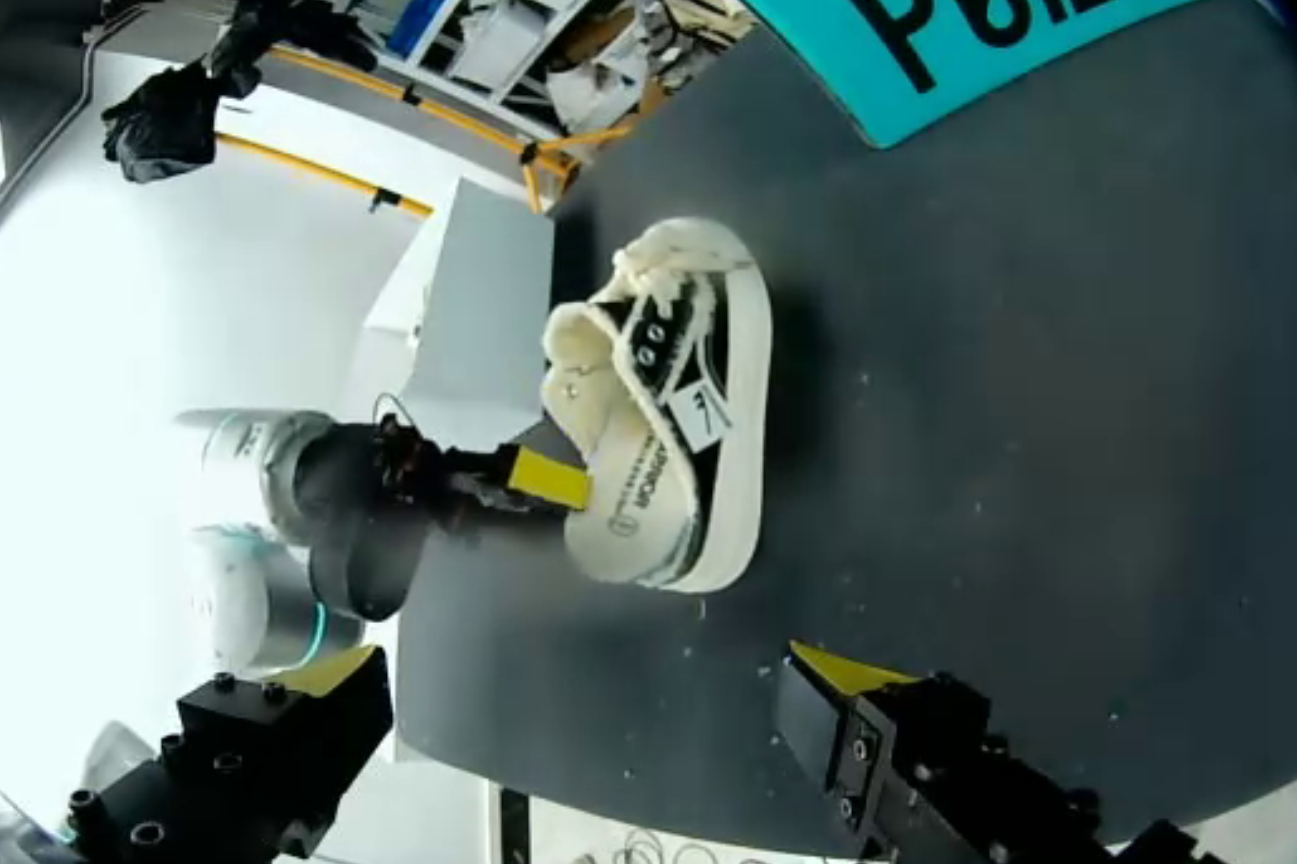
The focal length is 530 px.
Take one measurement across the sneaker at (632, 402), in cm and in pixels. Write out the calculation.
Real size ≈ 13.4 cm
Edges: (543, 396), (764, 411)
Size in the image = √((764 - 543)² + (411 - 396)²) = 222 px
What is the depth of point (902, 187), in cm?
24.8
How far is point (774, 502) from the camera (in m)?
0.29
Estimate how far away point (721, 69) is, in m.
0.42
